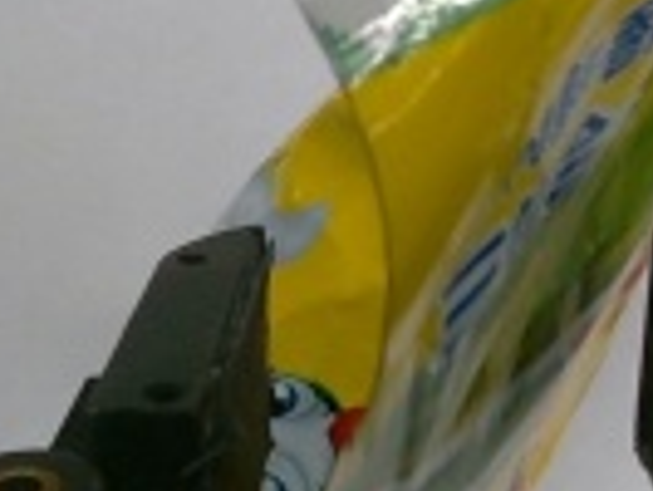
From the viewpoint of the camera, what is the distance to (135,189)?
0.258 metres

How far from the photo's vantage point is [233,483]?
8.4 centimetres

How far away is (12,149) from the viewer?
0.255m

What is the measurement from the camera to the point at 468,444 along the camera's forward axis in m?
0.129

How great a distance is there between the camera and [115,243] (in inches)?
9.77

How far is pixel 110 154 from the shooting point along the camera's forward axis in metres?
0.262

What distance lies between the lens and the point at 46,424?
0.219 meters
